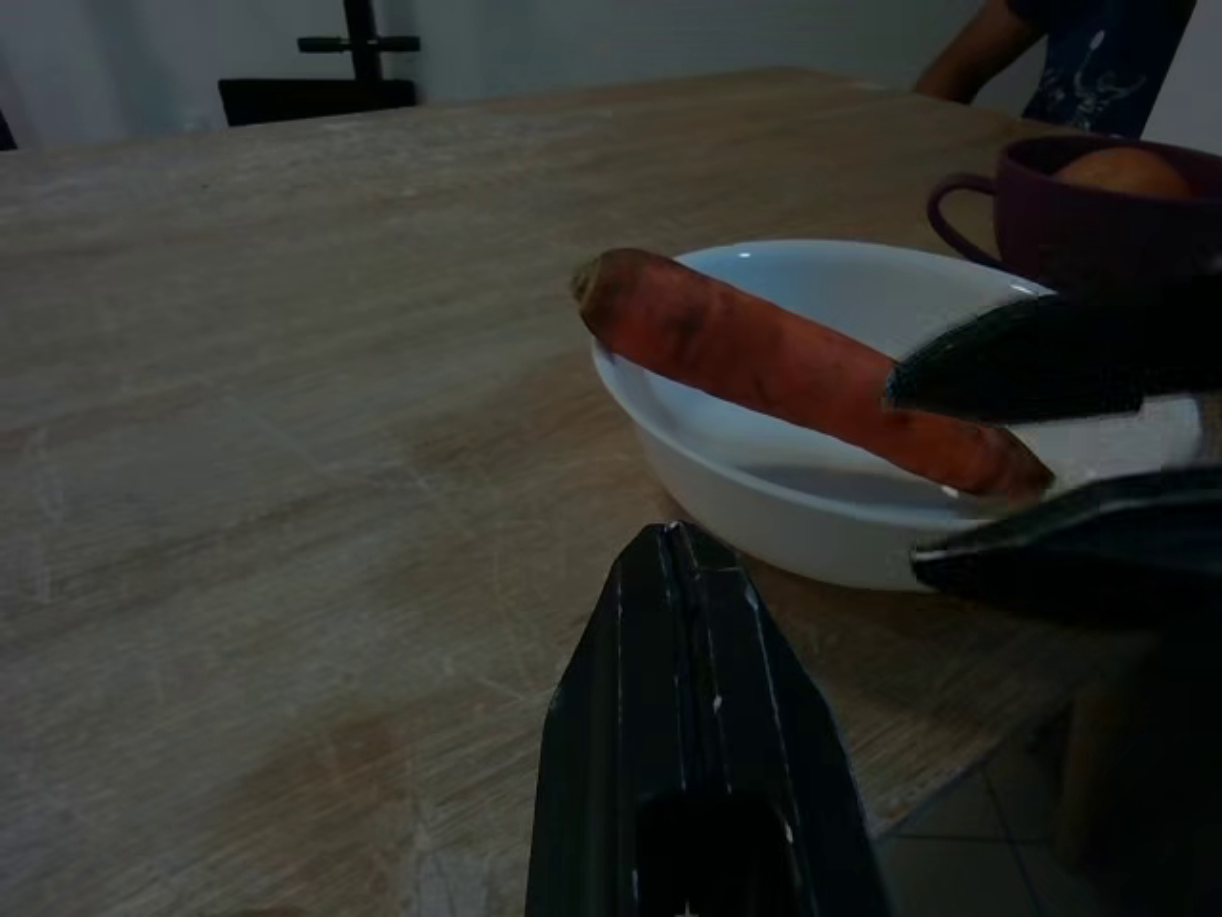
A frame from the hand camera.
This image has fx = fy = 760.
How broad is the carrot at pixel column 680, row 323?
2.7 cm

